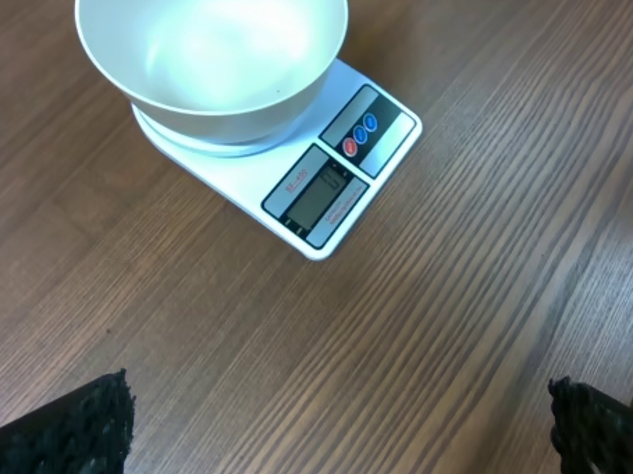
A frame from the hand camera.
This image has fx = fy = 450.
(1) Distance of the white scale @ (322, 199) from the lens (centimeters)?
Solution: About 34.0 cm.
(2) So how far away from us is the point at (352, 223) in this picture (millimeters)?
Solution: That's 339 mm.
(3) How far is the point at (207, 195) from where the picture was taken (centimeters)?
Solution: 35.7 cm from the camera.
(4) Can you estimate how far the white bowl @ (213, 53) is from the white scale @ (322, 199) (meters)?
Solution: My estimate is 0.140 m.
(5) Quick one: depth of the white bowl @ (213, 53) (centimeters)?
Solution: About 35.3 cm.
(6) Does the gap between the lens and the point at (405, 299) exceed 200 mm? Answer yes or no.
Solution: yes
